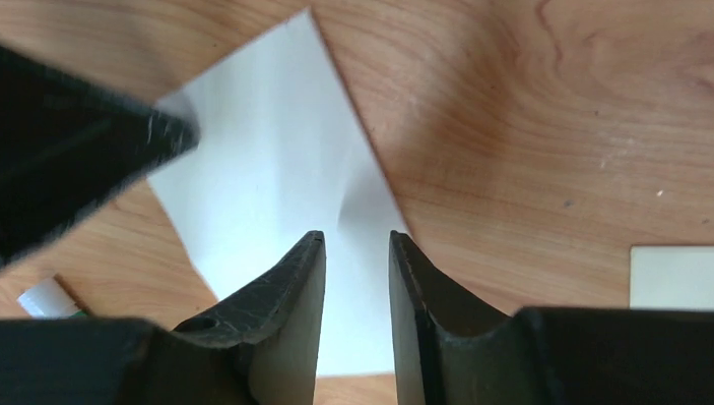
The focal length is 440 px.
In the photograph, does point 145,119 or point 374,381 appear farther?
point 374,381

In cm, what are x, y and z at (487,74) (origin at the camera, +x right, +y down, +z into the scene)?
(4.0, -3.9, 13.3)

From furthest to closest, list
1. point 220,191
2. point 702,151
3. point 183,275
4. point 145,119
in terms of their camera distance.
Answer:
point 183,275
point 220,191
point 145,119
point 702,151

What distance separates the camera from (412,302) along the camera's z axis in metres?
0.09

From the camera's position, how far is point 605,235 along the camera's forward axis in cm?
14.1

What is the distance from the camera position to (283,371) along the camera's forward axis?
0.07 metres

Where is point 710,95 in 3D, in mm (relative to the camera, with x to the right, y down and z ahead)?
(96, -29, 116)

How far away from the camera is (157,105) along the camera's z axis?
0.593 ft

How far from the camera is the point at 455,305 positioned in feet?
0.27

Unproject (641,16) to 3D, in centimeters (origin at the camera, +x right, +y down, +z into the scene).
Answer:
(7.6, -5.0, 11.4)

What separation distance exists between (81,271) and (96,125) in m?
0.14

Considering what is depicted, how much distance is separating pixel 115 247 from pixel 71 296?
2.46 inches

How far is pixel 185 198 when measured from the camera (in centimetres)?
19.6

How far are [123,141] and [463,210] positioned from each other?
0.12 metres

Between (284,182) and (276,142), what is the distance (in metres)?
0.02

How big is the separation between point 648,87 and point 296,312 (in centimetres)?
11.3

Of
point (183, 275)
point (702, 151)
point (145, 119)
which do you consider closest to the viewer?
point (702, 151)

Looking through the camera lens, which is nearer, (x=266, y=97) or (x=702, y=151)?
(x=702, y=151)

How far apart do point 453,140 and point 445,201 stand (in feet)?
0.07

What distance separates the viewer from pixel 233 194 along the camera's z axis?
186mm

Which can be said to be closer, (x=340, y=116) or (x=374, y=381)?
(x=340, y=116)

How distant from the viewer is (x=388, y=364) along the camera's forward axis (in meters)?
0.19

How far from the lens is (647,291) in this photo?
0.469ft
